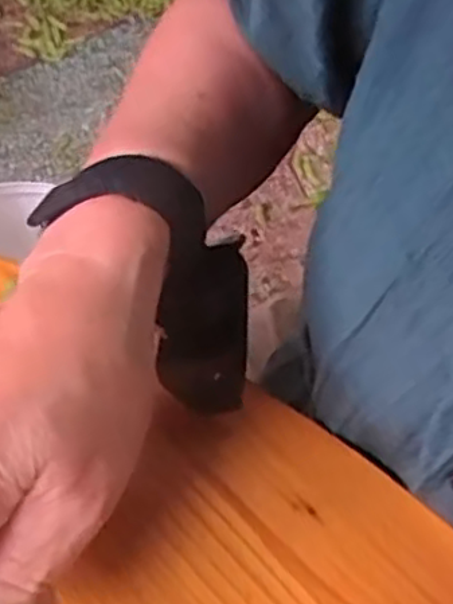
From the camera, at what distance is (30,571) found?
223 millimetres

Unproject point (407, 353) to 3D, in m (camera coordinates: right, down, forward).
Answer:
(0.060, 0.017, 0.272)

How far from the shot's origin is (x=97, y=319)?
23.7 centimetres

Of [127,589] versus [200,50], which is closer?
[127,589]

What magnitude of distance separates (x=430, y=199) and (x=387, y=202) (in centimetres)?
2.0

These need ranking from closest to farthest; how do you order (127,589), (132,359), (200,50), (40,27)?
(132,359) < (127,589) < (200,50) < (40,27)

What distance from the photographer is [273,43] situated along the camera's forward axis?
330 mm

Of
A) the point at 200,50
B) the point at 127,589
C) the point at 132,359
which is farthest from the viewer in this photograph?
the point at 200,50

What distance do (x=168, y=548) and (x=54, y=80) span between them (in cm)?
127.4

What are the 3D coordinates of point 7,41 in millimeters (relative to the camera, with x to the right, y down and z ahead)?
(-415, -494, 1482)

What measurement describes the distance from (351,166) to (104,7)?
1.372m

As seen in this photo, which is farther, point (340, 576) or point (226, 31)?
point (226, 31)

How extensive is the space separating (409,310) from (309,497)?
9.1 cm

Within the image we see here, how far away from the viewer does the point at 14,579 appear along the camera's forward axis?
222mm

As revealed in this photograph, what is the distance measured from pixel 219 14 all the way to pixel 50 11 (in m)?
1.307

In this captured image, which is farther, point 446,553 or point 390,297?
point 446,553

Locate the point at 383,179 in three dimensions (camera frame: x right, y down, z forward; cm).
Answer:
(5.2, -4.1, 27.0)

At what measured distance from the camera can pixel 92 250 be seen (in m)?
0.257

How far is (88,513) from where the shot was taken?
0.738ft

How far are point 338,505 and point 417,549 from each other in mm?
33

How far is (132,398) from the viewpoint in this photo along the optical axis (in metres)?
0.240

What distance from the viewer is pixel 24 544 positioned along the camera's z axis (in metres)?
0.224

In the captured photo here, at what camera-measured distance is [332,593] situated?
11.83 inches
